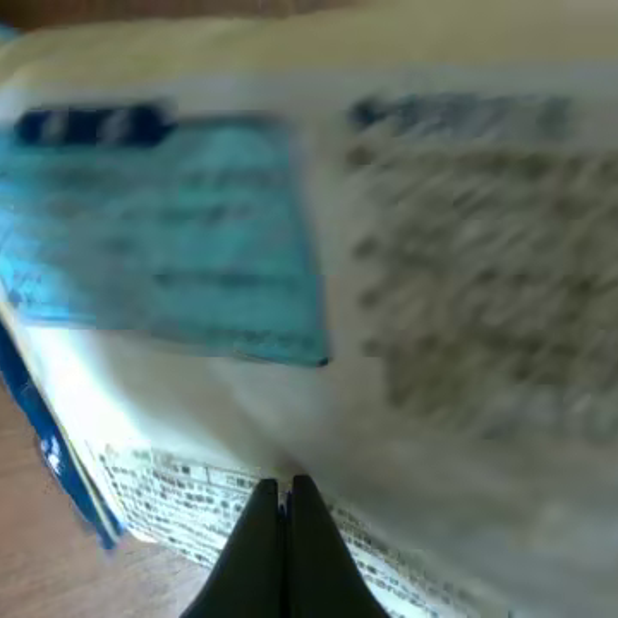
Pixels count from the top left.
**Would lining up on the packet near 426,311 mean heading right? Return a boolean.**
true

